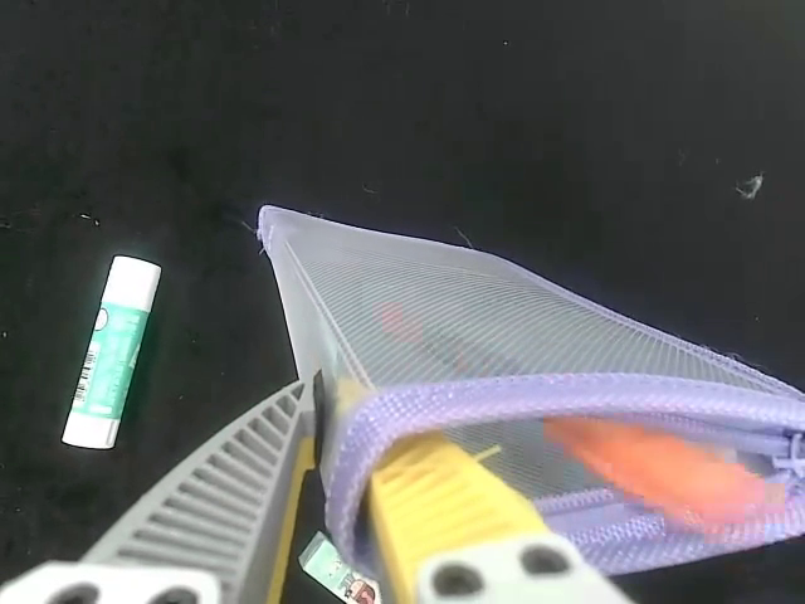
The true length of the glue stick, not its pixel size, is 8.3cm.
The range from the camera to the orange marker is 13.0cm.
